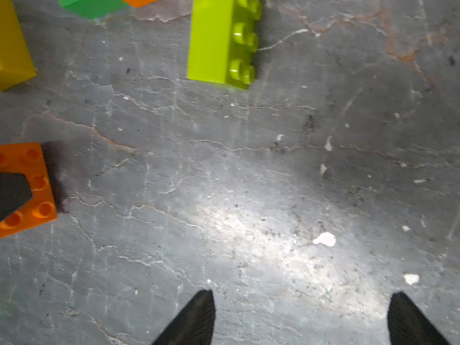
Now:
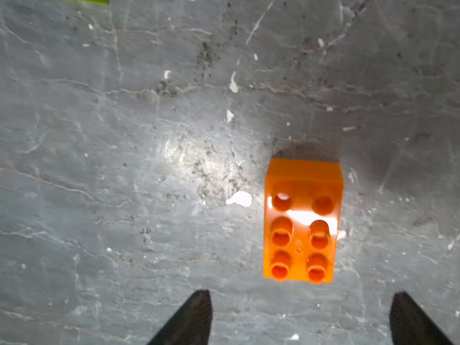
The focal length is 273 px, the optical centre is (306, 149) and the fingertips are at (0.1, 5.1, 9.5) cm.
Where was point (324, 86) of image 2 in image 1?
[399, 147]
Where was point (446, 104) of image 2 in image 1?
out of view
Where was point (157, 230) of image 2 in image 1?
[251, 265]
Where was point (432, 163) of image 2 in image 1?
out of view
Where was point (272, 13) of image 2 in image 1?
[361, 95]
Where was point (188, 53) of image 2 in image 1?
[297, 122]
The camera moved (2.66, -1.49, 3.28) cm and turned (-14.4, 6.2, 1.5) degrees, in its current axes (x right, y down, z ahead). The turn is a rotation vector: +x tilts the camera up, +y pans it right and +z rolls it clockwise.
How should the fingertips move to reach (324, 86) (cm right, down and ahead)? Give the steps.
In image 1: (399, 147)
Lens distortion: small
With the camera's turn undone = (399, 147) rotated by (14.4, -6.2, -1.5) degrees = (369, 76)
Disparity in x = 369 - 324 = 45 px
Pixels from centre = 369 - 306 = 63 px
Depth = (focal length * move right - pixels from centre * move ahead) / disparity = (273 * 2.66 - 63 * 3.28) / 45 = (726.18 - 206.64) / 45 = 519.54 / 45 = 11.5 cm
Right of the camera ~ 0.8 cm
Down from the camera ~ -2.5 cm
From the fingertips = (right, down, depth) - fingertips = (0.8, -2.5, 11.5) - (0.1, 5.1, 9.5) = (0.7, -7.6, 2.0) cm
Would closing now pinch that exact spot? no
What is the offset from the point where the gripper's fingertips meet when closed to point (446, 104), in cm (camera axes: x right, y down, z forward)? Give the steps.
In image 1: out of view, so can't triangulate
Depth by eye ~ 11.6 cm
Right of the camera = (x - centre x) * depth / focal length = (446 - 306) * 11.6 / 273 = 5.9 cm
Down from the camera = (y - centre y) * depth / focal length = (104 - 149) * 11.6 / 273 = -1.9 cm
From the fingertips = (right, down, depth) - fingertips = (5.9, -1.9, 11.6) - (0.1, 5.1, 9.5) = (5.8, -7.0, 2.1) cm
Would closing now pinch that exact spot? no
